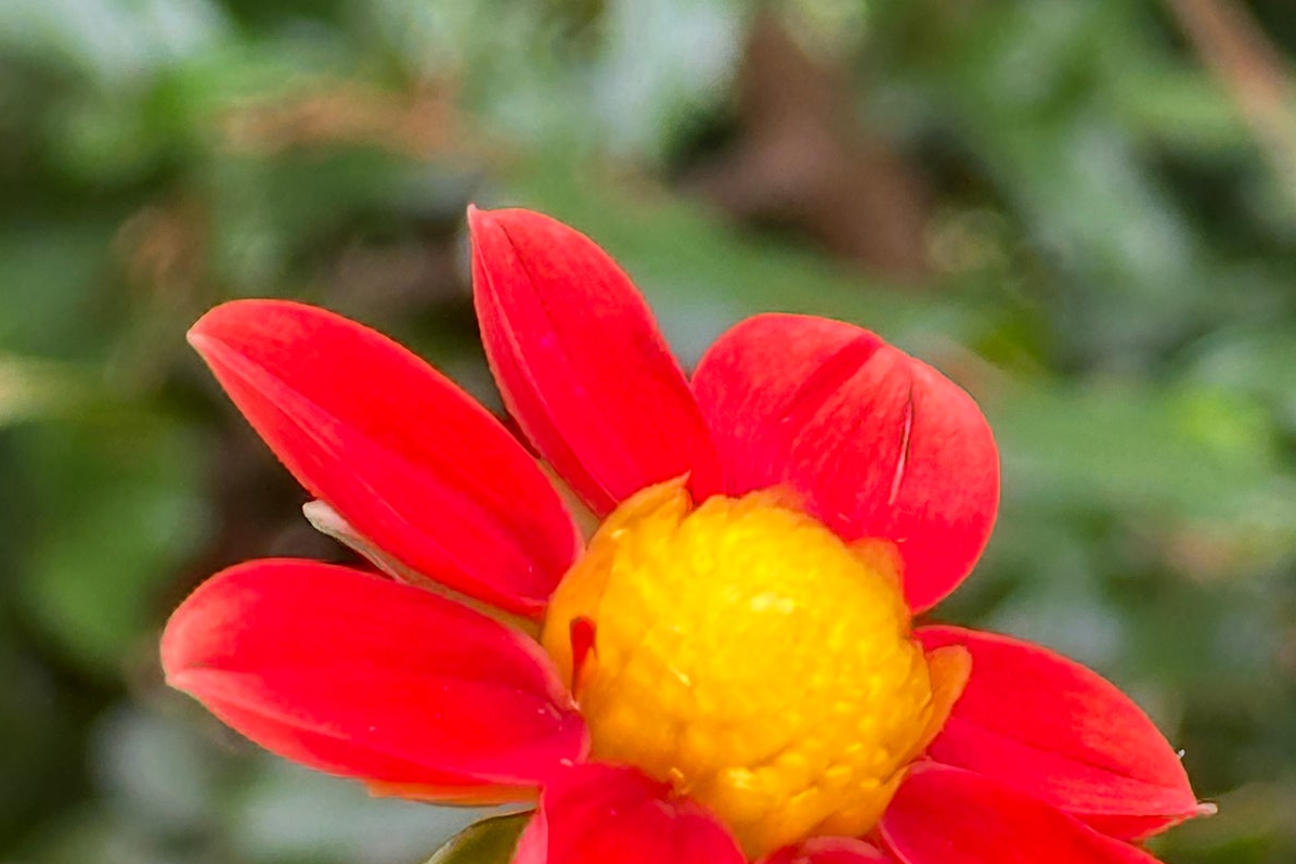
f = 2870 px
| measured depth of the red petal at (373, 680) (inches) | 6.0 |
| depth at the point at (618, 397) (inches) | 6.5 |
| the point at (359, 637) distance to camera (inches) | 6.0 |
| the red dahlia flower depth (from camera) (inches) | 6.3 |
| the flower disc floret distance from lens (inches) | 6.3 |
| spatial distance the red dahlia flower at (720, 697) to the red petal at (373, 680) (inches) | 0.8 |
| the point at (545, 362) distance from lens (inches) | 6.5 |
